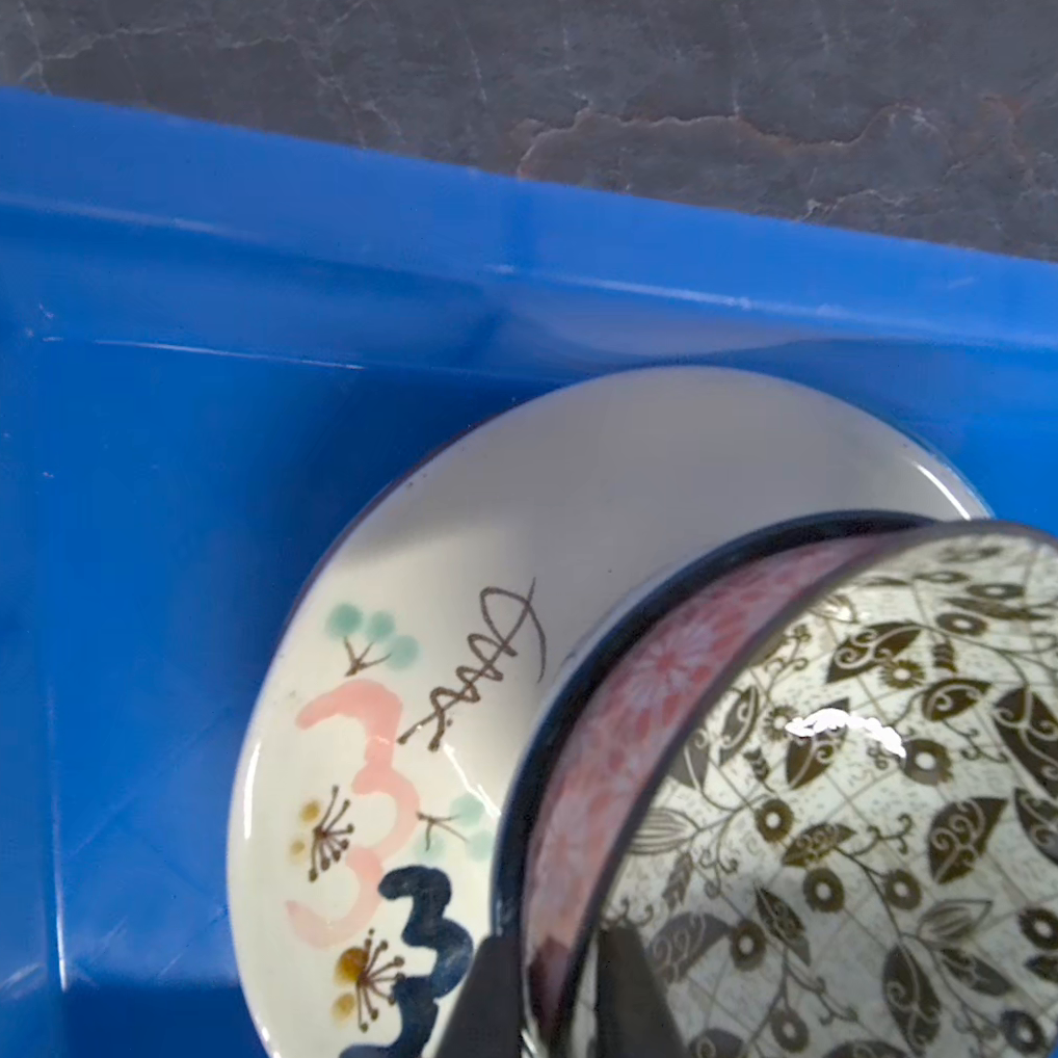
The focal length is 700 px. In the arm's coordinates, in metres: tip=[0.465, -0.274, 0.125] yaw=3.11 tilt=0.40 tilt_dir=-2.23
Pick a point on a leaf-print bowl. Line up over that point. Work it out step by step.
Leaf-print bowl: pixel (835, 792)
Spot straight below the gripper: (463, 766)
Gap right in the picture ≈ 0.073 m
Gap up in the picture ≈ 0.001 m
Picture right, in the arm's axes = (cos(yaw), sin(yaw)) = (cos(3.11), sin(3.11)) = (-1.000, 0.032)
Picture up, in the arm's axes = (-sin(yaw), cos(yaw)) = (-0.032, -1.000)
Move = gap right × picture right + gap up × picture up = 0.073 × (-1.000, 0.032) + 0.001 × (-0.032, -1.000) = (-0.073, 0.001) m
Goal = tip + move = (0.465, -0.274) + (-0.073, 0.001) = (0.392, -0.273) m
Distance to move = √((-0.073)² + 0.001²) = 0.073 m
Lined up already (within 0.02 m)? 0.073 ≥ 0.02, so no
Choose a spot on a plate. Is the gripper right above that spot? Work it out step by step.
Plate: pixel (460, 598)
Spot straight below the gripper: (463, 766)
Gap right in the picture ≈ 0.000 m
Gap up in the picture ≈ 0.038 m
Picture right, in the arm's axes = (cos(yaw), sin(yaw)) = (cos(3.11), sin(3.11)) = (-1.000, 0.032)
Picture up, in the arm's axes = (-sin(yaw), cos(yaw)) = (-0.032, -1.000)
Move = gap right × picture right + gap up × picture up = 0.000 × (-1.000, 0.032) + 0.038 × (-0.032, -1.000) = (-0.001, -0.038) m
Goal = tip + move = (0.465, -0.274) + (-0.001, -0.038) = (0.464, -0.312) m
Distance to move = √((-0.001)² + (-0.038)²) = 0.038 m
Lined up (within 0.02 m)? 0.038 ≥ 0.02, so no
